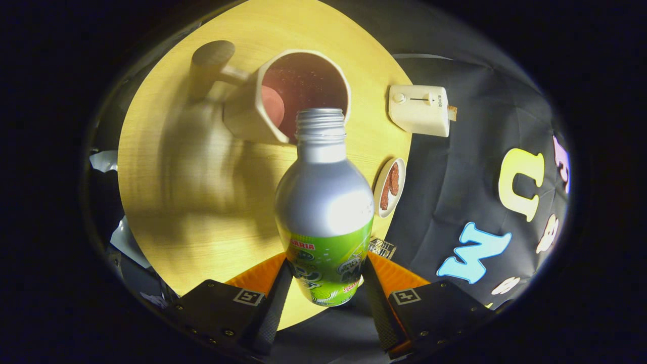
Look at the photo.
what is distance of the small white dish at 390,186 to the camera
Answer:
roughly 48.4 centimetres
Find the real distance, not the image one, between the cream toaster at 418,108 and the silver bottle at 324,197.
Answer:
roughly 39.2 centimetres
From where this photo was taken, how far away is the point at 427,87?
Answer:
roughly 29.4 centimetres
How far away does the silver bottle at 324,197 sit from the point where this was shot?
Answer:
roughly 8.2 centimetres
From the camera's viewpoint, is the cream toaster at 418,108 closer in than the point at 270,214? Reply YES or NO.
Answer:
NO
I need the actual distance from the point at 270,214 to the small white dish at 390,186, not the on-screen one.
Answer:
roughly 37.1 centimetres
